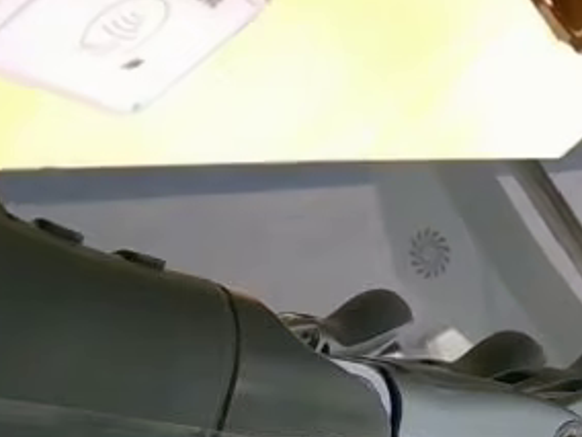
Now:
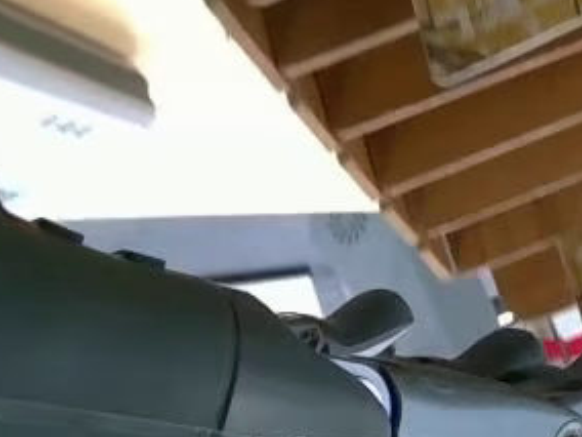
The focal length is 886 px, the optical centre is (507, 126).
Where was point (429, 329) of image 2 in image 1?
hidden
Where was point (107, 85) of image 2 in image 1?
out of view
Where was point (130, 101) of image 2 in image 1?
out of view
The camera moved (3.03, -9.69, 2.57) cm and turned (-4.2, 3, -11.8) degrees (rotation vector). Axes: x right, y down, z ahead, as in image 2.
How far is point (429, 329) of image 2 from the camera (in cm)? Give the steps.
Same point in image 1: hidden, so can't triangulate
Estimated depth ≈ 153.6 cm
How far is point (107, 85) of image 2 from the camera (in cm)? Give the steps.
Same point in image 1: out of view, so can't triangulate
Estimated depth ≈ 29.8 cm
